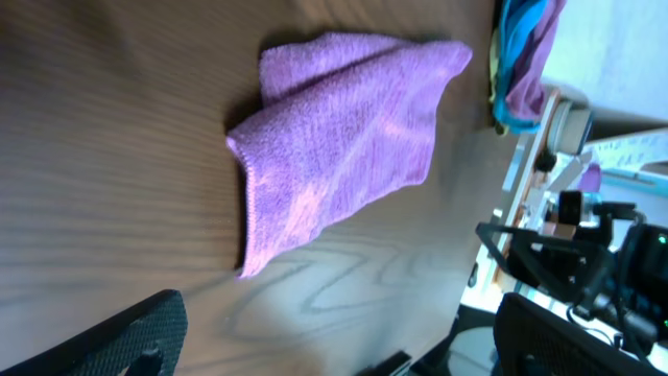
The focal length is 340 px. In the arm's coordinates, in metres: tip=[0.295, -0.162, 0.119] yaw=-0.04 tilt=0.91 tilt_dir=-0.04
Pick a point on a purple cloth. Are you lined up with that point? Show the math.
Purple cloth: at (332, 147)
Going straight down, the gripper lands at: (125, 182)
Offset right in the picture ≈ 0.123 m
Offset up in the picture ≈ -0.007 m, after correcting for the viewing angle (in raw pixels, the point is above the landing spot)
Picture right, in the arm's axes = (cos(yaw), sin(yaw)) = (cos(-0.04), sin(-0.04)) = (0.999, -0.040)
Picture up, in the arm's axes = (-sin(yaw), cos(yaw)) = (0.040, 0.999)
Move = offset right * picture right + offset up * picture up = 0.123 * (0.999, -0.040) + (-0.007) * (0.040, 0.999) = (0.123, -0.012) m
New position = tip + move = (0.295, -0.162) + (0.123, -0.012) = (0.418, -0.174) m
Distance to move = sqrt(0.123^2 + (-0.012)^2) = 0.124 m
Lined up (within 0.02 m)? 0.124 >= 0.02, so no
